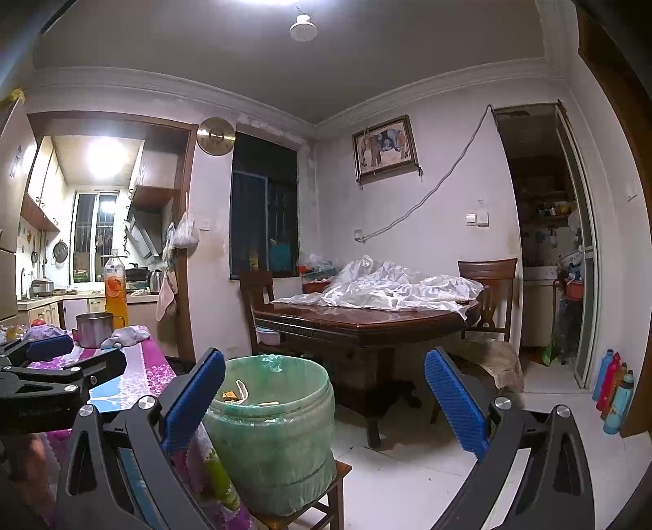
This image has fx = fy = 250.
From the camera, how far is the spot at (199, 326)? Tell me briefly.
Looks like 165 cm.

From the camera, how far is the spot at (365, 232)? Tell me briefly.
Looks like 220 cm.

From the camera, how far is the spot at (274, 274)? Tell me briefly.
Looks like 228 cm.

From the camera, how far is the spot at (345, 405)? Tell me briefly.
Looks like 125 cm.

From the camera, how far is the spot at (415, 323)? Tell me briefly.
Looks like 78 cm.

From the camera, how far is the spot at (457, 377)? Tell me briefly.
Looks like 9 cm.

